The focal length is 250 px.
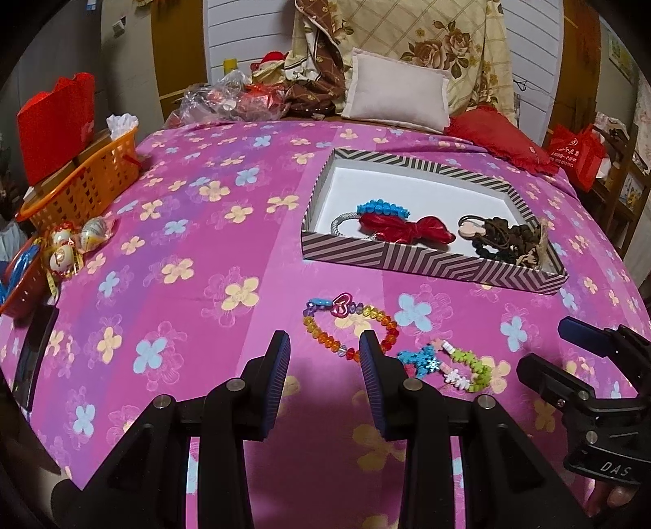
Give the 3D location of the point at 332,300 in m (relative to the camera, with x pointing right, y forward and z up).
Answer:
(0.006, 0.224, -0.024)

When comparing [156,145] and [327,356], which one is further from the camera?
[156,145]

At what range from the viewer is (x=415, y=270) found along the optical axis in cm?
23.9

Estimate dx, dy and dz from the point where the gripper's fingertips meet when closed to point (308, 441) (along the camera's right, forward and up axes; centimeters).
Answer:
(-1.2, 1.3, -8.0)

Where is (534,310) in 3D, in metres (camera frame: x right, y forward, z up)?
(0.240, 0.212, -0.043)

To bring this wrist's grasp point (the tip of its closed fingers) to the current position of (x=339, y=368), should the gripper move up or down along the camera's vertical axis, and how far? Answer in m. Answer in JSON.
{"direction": "down", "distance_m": 0.038}

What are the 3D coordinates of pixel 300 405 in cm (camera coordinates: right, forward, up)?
(-1.8, 16.1, -9.4)

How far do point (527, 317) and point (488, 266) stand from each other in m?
0.08

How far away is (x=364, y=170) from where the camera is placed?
1.280 ft

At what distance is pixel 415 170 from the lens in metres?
0.37

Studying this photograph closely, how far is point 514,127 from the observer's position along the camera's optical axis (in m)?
0.59

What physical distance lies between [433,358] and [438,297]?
0.237ft

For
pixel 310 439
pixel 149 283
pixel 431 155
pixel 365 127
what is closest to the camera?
pixel 310 439

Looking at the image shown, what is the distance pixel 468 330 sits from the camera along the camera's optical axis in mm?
201

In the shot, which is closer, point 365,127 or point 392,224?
point 392,224

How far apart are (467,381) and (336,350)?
0.362 ft

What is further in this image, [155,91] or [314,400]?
[155,91]

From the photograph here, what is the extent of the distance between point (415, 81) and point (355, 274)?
0.93m

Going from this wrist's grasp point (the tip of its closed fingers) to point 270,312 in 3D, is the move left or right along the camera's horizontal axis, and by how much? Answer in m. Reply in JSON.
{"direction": "left", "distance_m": 0.048}

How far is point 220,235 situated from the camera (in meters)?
0.28

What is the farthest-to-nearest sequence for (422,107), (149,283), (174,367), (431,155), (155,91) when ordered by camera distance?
(155,91) > (422,107) > (431,155) > (149,283) > (174,367)

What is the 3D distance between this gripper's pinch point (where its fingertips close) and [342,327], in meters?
0.08

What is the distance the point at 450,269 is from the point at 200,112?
2.837 feet

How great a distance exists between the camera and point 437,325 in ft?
0.68

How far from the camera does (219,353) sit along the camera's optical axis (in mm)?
185

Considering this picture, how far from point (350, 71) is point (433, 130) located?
408 millimetres

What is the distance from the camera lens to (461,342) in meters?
0.19
